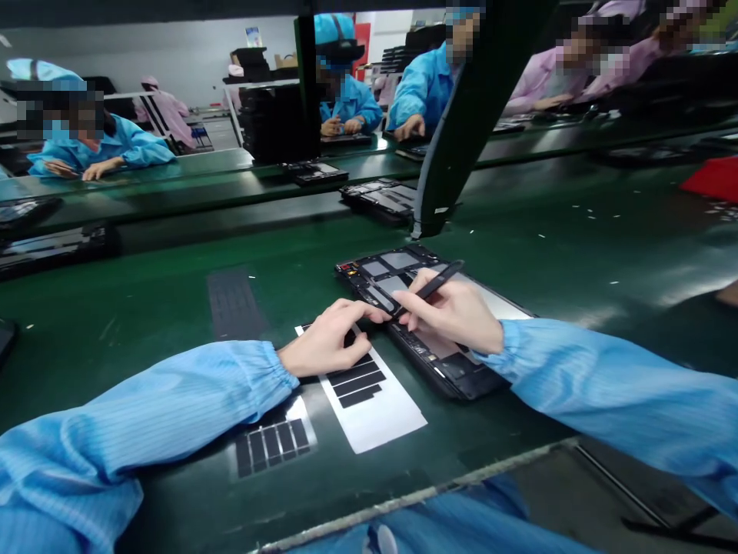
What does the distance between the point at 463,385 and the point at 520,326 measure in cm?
8.6

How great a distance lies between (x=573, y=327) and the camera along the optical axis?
0.245 meters

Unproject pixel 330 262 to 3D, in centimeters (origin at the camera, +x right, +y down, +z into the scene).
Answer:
(-6.7, -3.3, 39.7)

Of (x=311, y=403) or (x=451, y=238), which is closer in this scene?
(x=311, y=403)

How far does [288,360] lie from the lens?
217 millimetres

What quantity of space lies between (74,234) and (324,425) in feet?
2.177

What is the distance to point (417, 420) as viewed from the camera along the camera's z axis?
230 millimetres

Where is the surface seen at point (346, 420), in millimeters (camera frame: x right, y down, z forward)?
(-22, 174, 219)

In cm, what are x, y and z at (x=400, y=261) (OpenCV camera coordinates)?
(4.3, -3.0, 37.5)

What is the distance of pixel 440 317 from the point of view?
23.5 cm

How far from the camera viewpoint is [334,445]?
0.202 meters

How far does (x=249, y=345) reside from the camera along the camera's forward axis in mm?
219

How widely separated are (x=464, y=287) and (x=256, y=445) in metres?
0.261

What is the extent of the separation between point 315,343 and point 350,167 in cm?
111.3

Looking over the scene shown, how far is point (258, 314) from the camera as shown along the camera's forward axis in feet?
0.974

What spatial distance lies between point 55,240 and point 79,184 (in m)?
0.652

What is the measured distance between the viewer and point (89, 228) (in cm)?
39.7

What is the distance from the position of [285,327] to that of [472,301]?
0.205 meters

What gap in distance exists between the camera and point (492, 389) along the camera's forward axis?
24.1 centimetres
